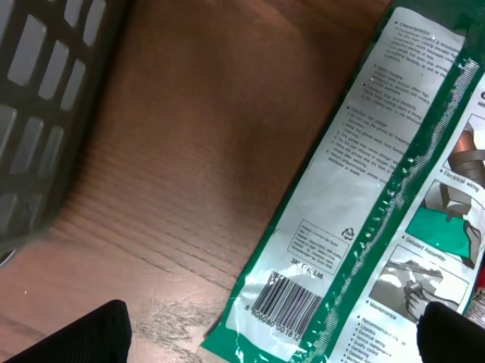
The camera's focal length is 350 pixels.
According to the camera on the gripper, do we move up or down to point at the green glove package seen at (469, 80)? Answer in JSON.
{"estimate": "up"}
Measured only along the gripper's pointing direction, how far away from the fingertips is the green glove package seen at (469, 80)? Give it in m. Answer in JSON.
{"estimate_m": 0.166}
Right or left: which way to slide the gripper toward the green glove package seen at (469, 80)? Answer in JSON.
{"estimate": "right"}
